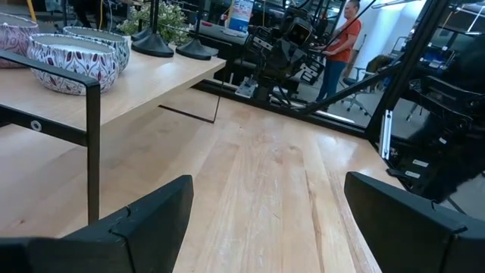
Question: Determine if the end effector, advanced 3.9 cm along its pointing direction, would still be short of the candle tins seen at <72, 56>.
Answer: yes

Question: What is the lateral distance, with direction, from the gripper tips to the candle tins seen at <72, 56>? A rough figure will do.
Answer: left: 14 cm

